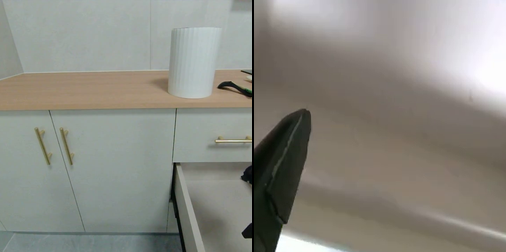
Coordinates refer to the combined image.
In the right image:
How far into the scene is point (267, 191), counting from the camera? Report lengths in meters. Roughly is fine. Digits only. 0.09
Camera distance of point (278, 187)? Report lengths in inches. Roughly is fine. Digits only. 4
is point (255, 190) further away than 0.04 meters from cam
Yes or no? yes
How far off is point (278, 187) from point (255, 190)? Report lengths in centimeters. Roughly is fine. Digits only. 1
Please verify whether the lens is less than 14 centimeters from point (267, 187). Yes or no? yes
